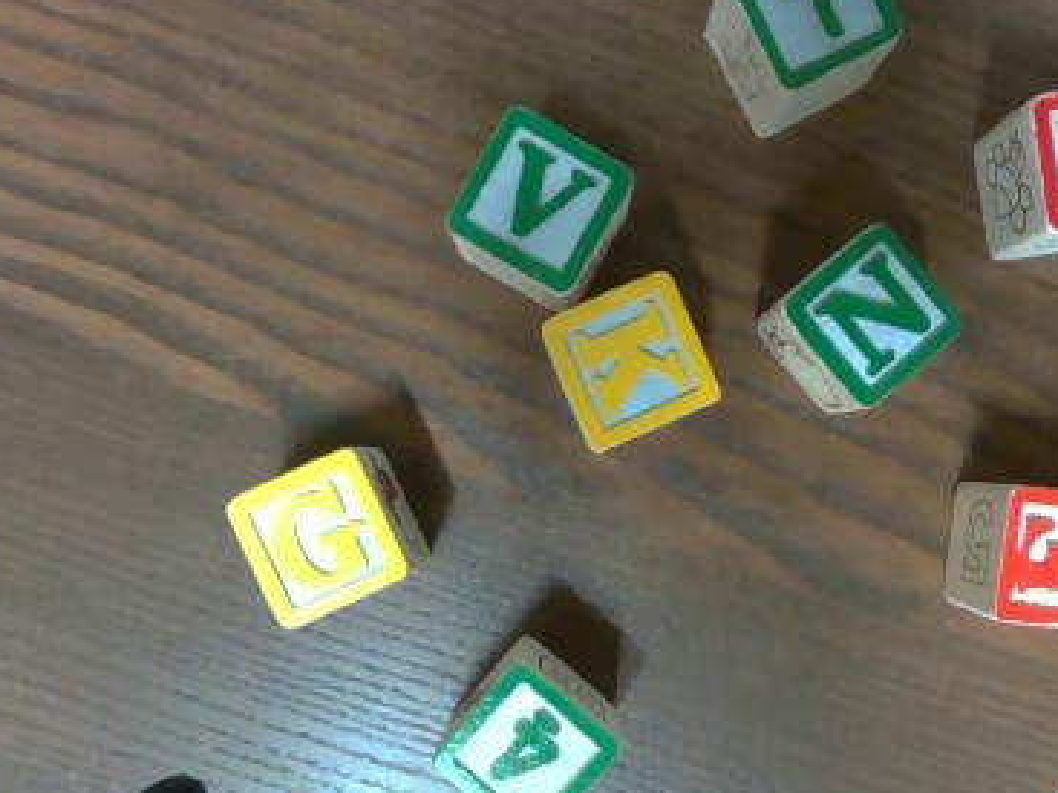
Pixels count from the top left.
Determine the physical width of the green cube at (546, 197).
31 mm
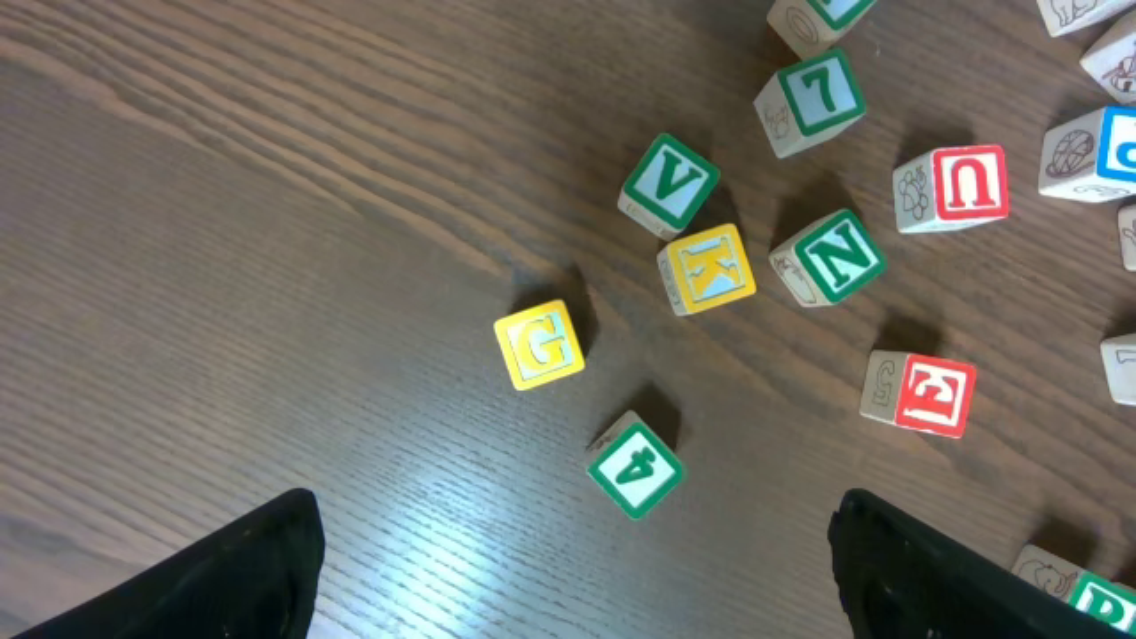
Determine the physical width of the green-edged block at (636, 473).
31 mm
